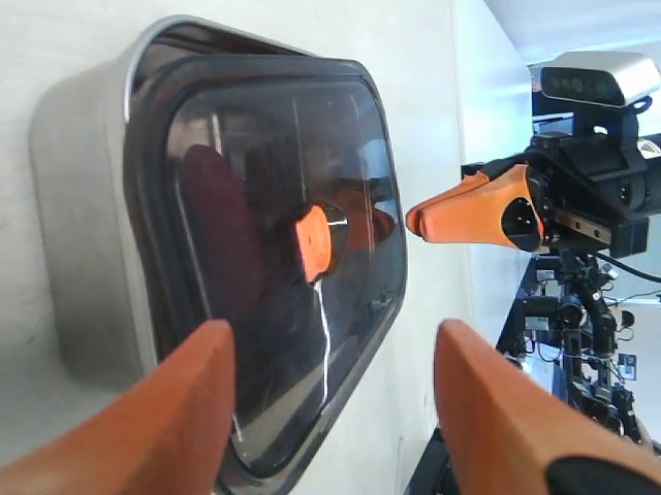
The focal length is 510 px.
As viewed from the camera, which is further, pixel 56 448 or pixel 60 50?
pixel 60 50

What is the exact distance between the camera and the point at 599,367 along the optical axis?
141.5cm

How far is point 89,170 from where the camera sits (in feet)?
0.534

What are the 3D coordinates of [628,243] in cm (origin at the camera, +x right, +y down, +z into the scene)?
(17.8, 1.2, 30.6)

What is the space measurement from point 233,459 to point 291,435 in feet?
0.117

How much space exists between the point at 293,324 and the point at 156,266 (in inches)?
2.77

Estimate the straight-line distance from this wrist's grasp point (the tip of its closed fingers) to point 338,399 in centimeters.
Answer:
11.6

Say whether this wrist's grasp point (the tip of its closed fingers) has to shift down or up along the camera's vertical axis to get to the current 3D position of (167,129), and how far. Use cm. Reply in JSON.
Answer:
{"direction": "up", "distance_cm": 5.9}

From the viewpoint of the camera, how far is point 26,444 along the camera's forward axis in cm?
18.1

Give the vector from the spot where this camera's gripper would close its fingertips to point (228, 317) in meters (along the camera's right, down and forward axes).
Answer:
(-0.034, -0.002, 0.043)

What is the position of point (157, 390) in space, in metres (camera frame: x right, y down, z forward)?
(-0.028, 0.028, 0.085)

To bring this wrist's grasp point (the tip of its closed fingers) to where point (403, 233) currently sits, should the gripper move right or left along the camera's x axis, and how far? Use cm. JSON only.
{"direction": "right", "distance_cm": 4.7}

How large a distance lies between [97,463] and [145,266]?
0.087 metres

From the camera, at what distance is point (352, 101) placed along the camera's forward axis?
0.885 ft

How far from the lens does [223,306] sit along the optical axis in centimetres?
16.1

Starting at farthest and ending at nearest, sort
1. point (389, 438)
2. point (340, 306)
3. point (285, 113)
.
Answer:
point (389, 438), point (340, 306), point (285, 113)

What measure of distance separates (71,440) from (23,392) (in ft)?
0.444

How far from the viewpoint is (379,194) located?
295 mm

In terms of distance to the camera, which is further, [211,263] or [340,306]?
[340,306]

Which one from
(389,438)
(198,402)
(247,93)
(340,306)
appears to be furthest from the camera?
(389,438)

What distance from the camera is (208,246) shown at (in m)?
0.157

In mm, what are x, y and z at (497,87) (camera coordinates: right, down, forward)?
(424, -347, 1292)

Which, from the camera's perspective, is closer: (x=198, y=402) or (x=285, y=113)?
(x=198, y=402)

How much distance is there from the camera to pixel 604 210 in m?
0.312

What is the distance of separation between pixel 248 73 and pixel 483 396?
141 millimetres

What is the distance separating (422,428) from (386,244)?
0.393 m

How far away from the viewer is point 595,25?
1.695m
